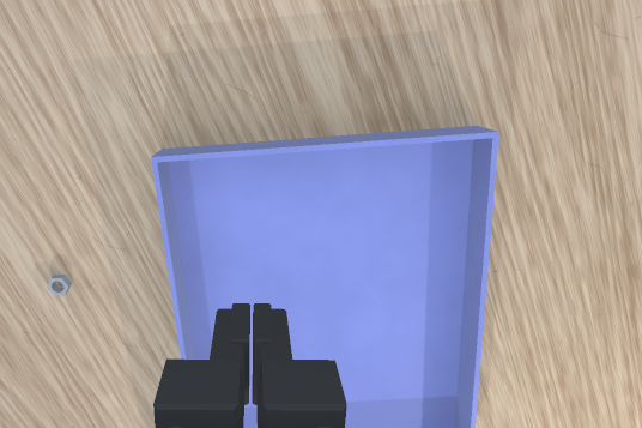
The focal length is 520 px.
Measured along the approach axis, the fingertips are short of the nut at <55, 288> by 6.4 inches.
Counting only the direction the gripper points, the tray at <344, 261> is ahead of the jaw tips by 6.2 inches.
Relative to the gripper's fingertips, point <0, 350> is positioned 7.2 inches left, 4.2 inches down and 6.6 inches forward.
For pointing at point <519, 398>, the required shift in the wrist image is down.
